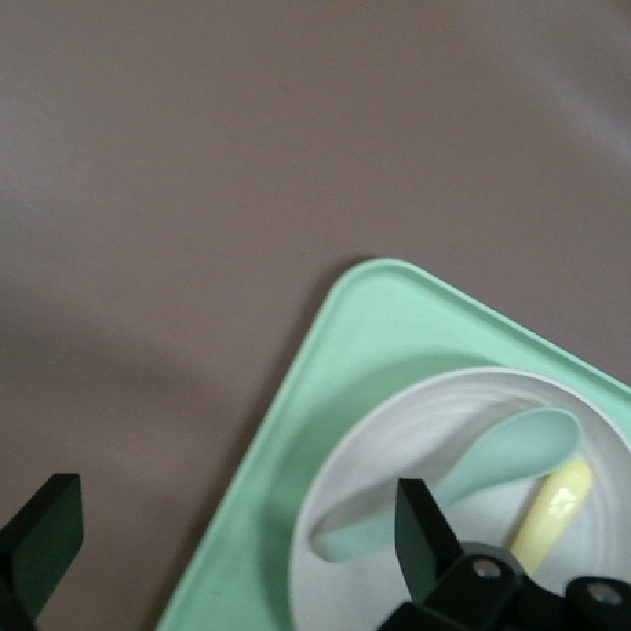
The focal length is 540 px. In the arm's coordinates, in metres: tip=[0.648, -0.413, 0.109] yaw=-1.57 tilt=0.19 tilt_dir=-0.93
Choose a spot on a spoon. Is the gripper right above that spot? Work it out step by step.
Spoon: at (533, 441)
Where the gripper would land: (220, 436)
Gap right in the picture ≈ 0.158 m
Gap up in the picture ≈ -0.007 m
Picture right, in the arm's axes = (cos(yaw), sin(yaw)) = (cos(-1.57), sin(-1.57)) = (0.001, -1.000)
Picture up, in the arm's axes = (-sin(yaw), cos(yaw)) = (1.000, 0.001)
Move = gap right × picture right + gap up × picture up = 0.158 × (0.001, -1.000) + (-0.007) × (1.000, 0.001) = (-0.007, -0.158) m
Goal = tip + move = (0.648, -0.413) + (-0.007, -0.158) = (0.641, -0.571) m
Length of the move = √((-0.007)² + (-0.158)²) = 0.158 m
Lined up (within 0.02 m)? 0.158 ≥ 0.02, so no
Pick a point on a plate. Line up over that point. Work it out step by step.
Plate: at (414, 437)
Where the gripper would land: (220, 436)
Gap right in the picture ≈ 0.098 m
Gap up in the picture ≈ -0.004 m
Picture right, in the arm's axes = (cos(yaw), sin(yaw)) = (cos(-1.57), sin(-1.57)) = (0.001, -1.000)
Picture up, in the arm's axes = (-sin(yaw), cos(yaw)) = (1.000, 0.001)
Move = gap right × picture right + gap up × picture up = 0.098 × (0.001, -1.000) + (-0.004) × (1.000, 0.001) = (-0.004, -0.098) m
Goal = tip + move = (0.648, -0.413) + (-0.004, -0.098) = (0.644, -0.511) m
Length of the move = √((-0.004)² + (-0.098)²) = 0.098 m
Lined up already (within 0.02 m)? 0.098 ≥ 0.02, so no
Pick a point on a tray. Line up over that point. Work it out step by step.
Tray: at (393, 327)
Where the gripper would land: (220, 436)
Gap right in the picture ≈ 0.091 m
Gap up in the picture ≈ 0.052 m
Picture right, in the arm's axes = (cos(yaw), sin(yaw)) = (cos(-1.57), sin(-1.57)) = (0.001, -1.000)
Picture up, in the arm's axes = (-sin(yaw), cos(yaw)) = (1.000, 0.001)
Move = gap right × picture right + gap up × picture up = 0.091 × (0.001, -1.000) + 0.052 × (1.000, 0.001) = (0.052, -0.091) m
Goal = tip + move = (0.648, -0.413) + (0.052, -0.091) = (0.700, -0.504) m
Length of the move = √(0.052² + (-0.091)²) = 0.105 m
Lined up already (within 0.02 m)? 0.105 ≥ 0.02, so no
